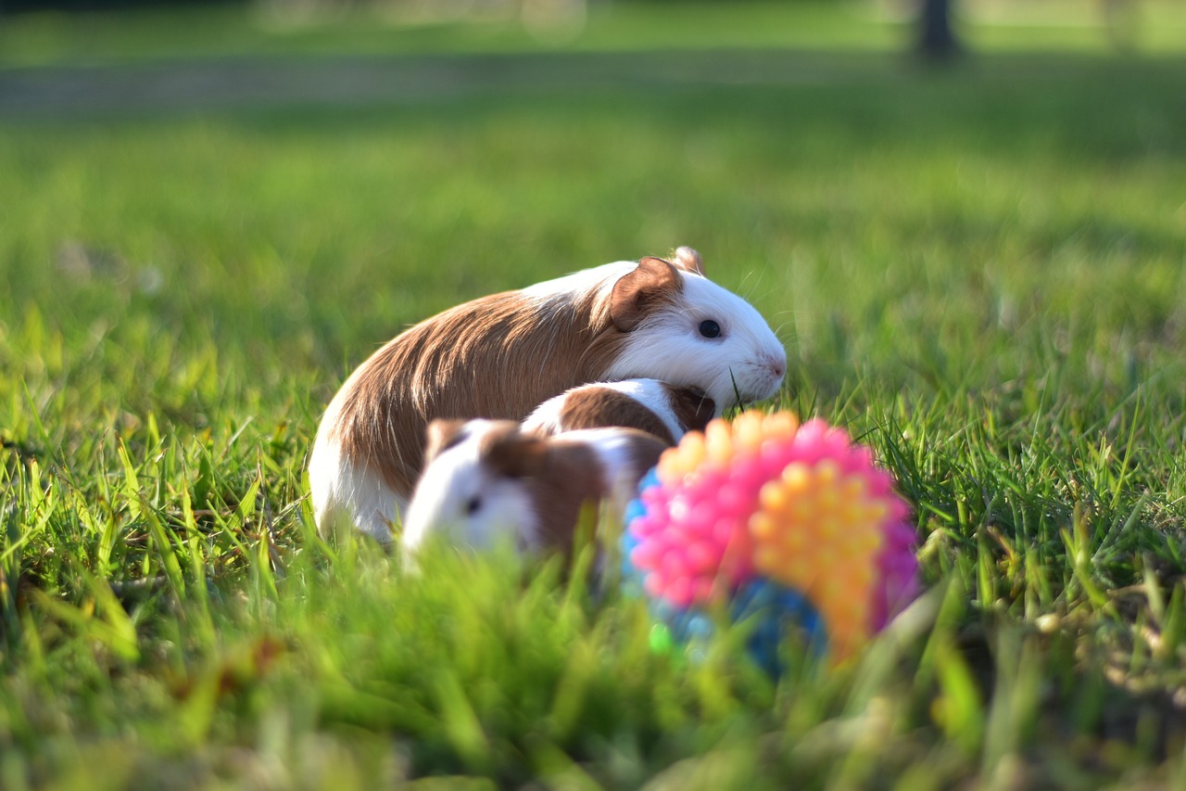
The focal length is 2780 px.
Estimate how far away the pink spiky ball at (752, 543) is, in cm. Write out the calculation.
Endpoints: (622, 543), (916, 543)
Real span ≈ 10.0 cm
Apparent span = 916 − 622 = 294 px
Depth = focal length × real span / apparent span = 2780 × 10.0 / 294 = 94.6 cm
